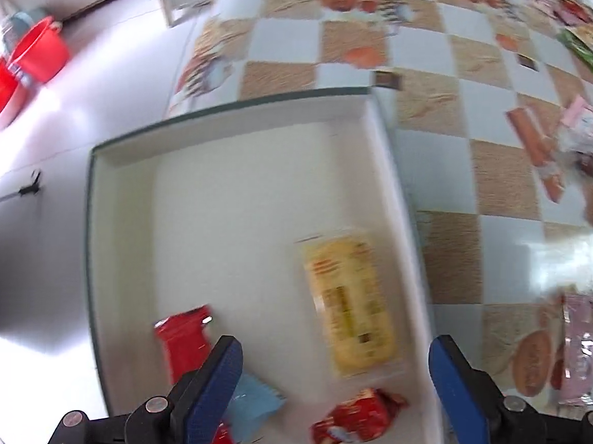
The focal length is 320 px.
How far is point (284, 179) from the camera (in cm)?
21.5
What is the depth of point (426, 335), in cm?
18.1
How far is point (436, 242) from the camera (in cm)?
22.1
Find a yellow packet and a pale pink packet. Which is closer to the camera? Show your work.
Yellow packet: at (343, 282), depth ≈ 18.9 cm
Pale pink packet: at (583, 348), depth ≈ 21.1 cm
Depths: 18.9 < 21.1
Answer: yellow packet
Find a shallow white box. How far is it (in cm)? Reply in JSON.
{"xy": [201, 204], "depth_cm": 20.9}
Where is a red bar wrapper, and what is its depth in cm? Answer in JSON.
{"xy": [361, 420], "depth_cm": 17.2}
